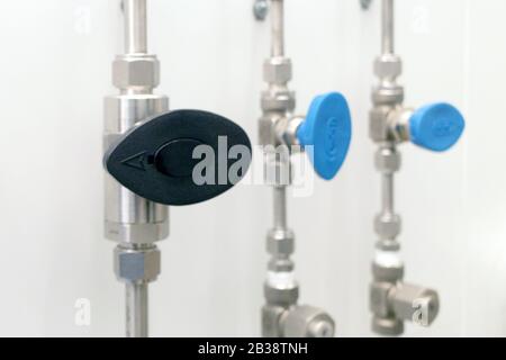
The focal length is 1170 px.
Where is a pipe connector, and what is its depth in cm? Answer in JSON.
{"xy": [296, 322], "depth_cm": 59.1}
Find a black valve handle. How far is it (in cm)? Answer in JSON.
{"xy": [174, 154], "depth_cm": 50.6}
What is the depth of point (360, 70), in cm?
65.4
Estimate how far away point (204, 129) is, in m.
0.510
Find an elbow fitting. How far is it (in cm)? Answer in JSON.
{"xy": [401, 306], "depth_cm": 62.8}
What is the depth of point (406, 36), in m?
0.673
